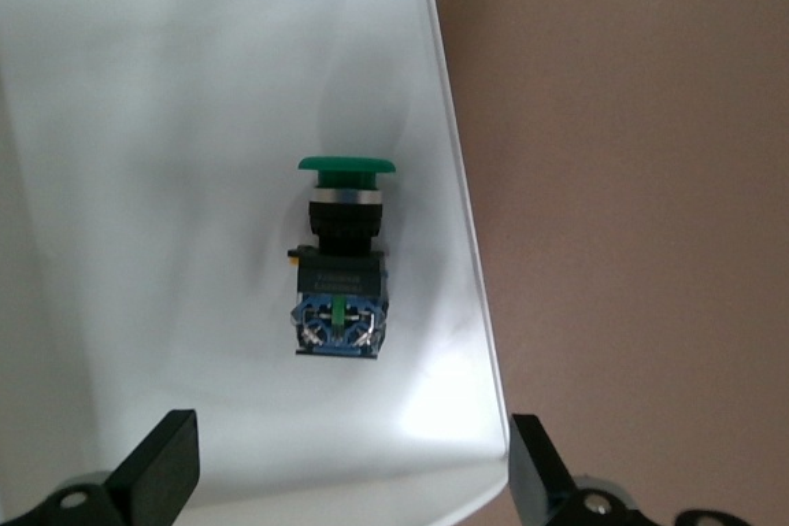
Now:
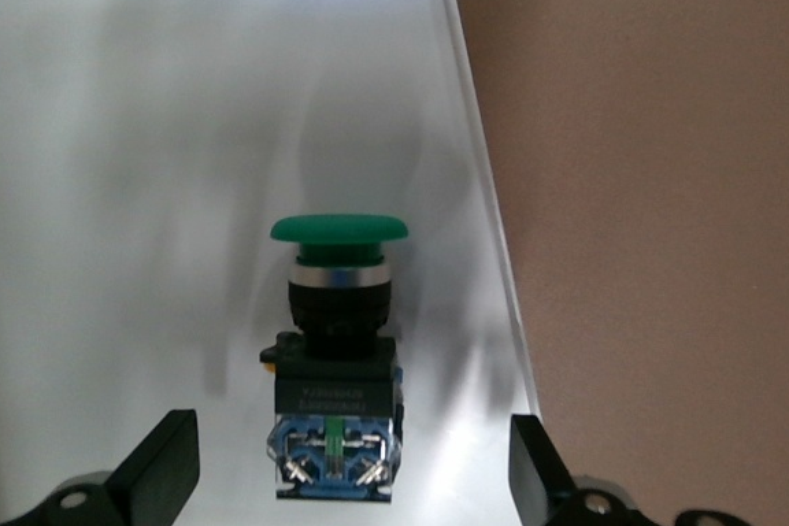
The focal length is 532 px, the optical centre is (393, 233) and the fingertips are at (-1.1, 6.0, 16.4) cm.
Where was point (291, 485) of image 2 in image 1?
[306, 346]
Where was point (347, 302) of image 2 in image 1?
[351, 213]
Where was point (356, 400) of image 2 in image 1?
[355, 284]
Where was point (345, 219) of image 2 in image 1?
[351, 158]
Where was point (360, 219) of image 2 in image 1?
[361, 159]
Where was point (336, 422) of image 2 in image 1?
[340, 300]
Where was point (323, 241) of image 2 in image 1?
[335, 168]
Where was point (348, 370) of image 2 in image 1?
[350, 263]
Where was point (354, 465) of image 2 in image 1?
[351, 332]
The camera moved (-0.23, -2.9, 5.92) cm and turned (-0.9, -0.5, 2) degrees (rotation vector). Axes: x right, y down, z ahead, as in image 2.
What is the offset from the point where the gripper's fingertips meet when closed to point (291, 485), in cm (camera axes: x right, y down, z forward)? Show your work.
In image 1: (306, 346)
Lens distortion: small
Corrected for the turn = (306, 346) rotated by (0.9, 0.5, -2) degrees = (315, 340)
Shift in y = 340 - 485 = -145 px
Pixels from centre = 340 - 233 = 107 px
Depth = (focal length * move down - pixels from centre * move ahead) / shift = (532 * (-2.9) - 107 * 5.92) / (-145) = (-1542.8 - 633.44) / (-145) = -2176.24 / (-145) = 15.0 cm
Right of the camera = (x - centre x) * depth / focal length = (291 - 393) * 15.0 / 532 = -2.9 cm
Down from the camera = (y - centre y) * depth / focal length = (485 - 233) * 15.0 / 532 = 7.1 cm
Offset = (right, down, depth) - fingertips = (-2.9, 7.1, 15.0) - (-1.1, 6.0, 16.4) = (-1.8, 1.1, -1.4) cm
Between the fingers? maybe
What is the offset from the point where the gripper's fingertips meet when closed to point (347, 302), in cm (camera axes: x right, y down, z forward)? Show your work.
In image 1: (351, 213)
Lens distortion: small
Corrected for the turn = (351, 213) rotated by (0.9, 0.5, -2) degrees = (355, 206)
Shift in y = 206 - 302 = -96 px
Pixels from centre = 206 - 233 = -27 px
Depth = (focal length * move down - pixels from centre * move ahead) / shift = (532 * (-2.9) - (-27) * 5.92) / (-96) = (-1542.8 - (-159.84)) / (-96) = -1382.96 / (-96) = 14.4 cm
Right of the camera = (x - centre x) * depth / focal length = (347 - 393) * 14.4 / 532 = -1.2 cm
Down from the camera = (y - centre y) * depth / focal length = (302 - 233) * 14.4 / 532 = 1.9 cm
Offset = (right, down, depth) - fingertips = (-1.2, 1.9, 14.4) - (-1.1, 6.0, 16.4) = (-0.1, -4.1, -2.0) cm
Between the fingers? no
